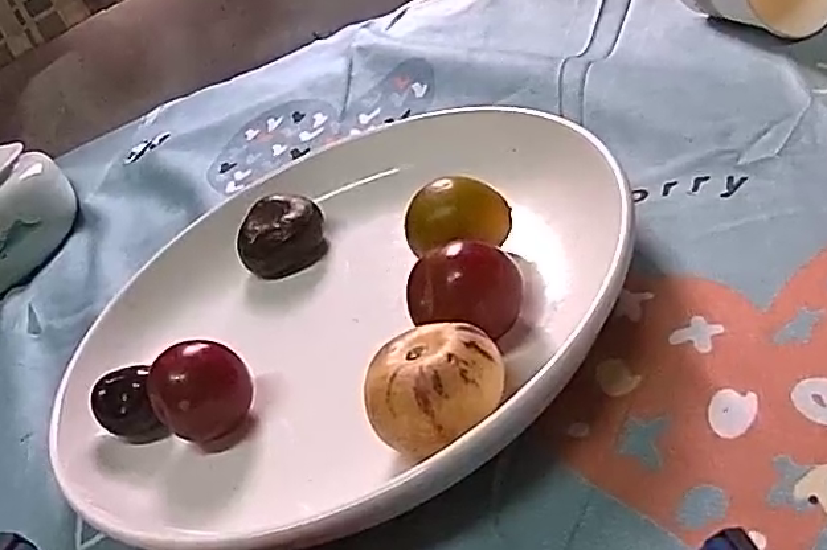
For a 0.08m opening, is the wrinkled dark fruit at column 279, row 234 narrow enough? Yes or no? Yes.
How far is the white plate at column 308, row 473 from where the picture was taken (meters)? 0.282m.
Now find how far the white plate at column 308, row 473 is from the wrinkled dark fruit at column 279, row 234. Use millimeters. 144mm.
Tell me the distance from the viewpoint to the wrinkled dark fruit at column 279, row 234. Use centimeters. 38.9cm.
